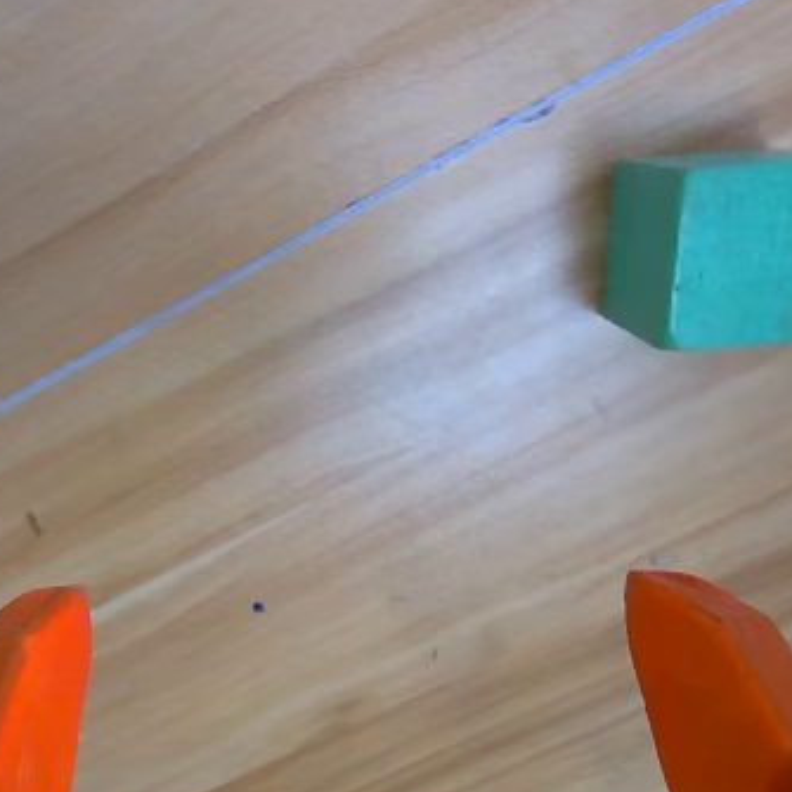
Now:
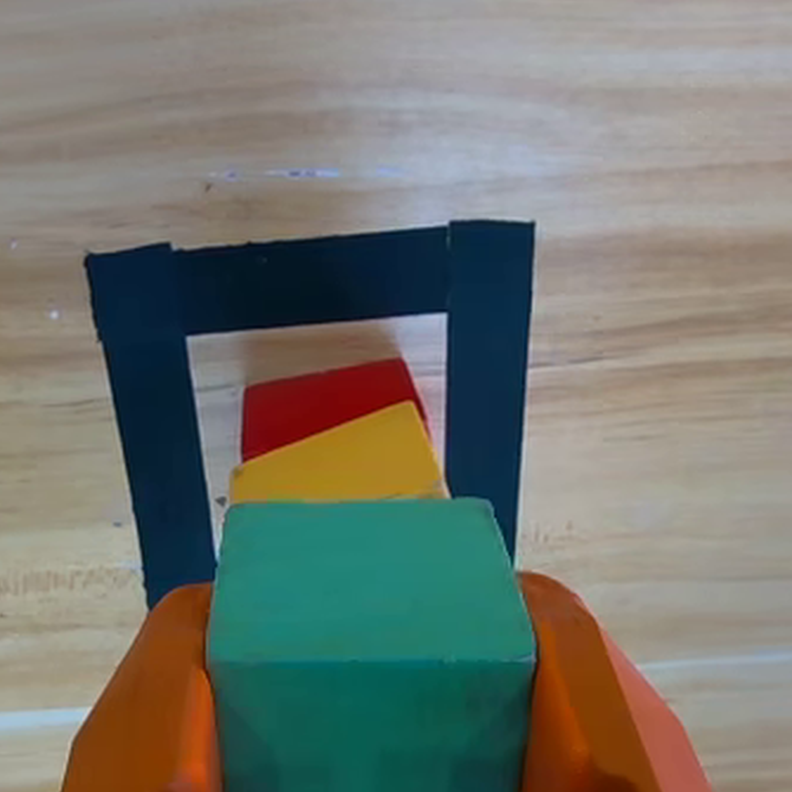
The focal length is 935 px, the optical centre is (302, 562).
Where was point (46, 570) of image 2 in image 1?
out of view
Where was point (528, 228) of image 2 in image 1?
out of view
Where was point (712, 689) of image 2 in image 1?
out of view
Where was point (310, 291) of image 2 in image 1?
out of view
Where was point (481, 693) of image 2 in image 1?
out of view
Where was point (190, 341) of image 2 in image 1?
out of view
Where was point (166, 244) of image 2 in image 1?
out of view
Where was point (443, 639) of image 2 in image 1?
out of view
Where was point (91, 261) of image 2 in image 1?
out of view
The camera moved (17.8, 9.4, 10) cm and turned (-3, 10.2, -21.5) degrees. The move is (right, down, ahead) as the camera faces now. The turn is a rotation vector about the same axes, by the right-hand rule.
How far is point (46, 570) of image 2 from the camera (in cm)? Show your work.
Same point in image 1: out of view, so can't triangulate
Estimated depth ≈ 25.3 cm
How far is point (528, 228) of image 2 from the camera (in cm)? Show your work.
Same point in image 1: out of view, so can't triangulate
Estimated depth ≈ 21.1 cm
